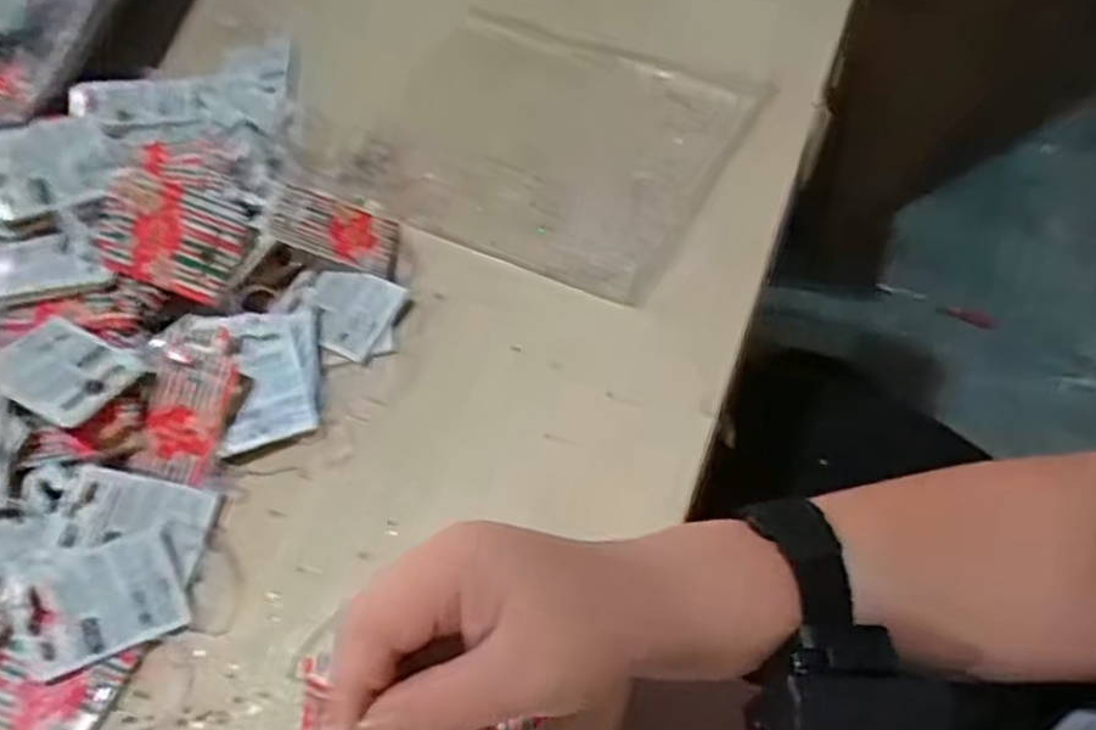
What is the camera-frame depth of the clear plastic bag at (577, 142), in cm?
47.6
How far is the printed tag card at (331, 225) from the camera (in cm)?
44.1
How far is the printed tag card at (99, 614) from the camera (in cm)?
35.1
